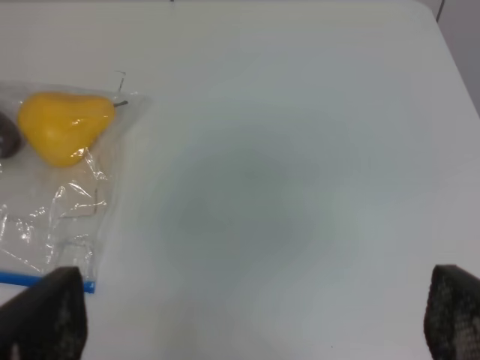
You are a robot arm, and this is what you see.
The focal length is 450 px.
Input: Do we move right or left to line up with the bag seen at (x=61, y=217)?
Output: left
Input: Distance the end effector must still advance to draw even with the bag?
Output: 31.2cm
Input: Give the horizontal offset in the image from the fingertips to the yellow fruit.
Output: 18.2cm to the left
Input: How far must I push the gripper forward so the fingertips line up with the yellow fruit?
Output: 35.4cm
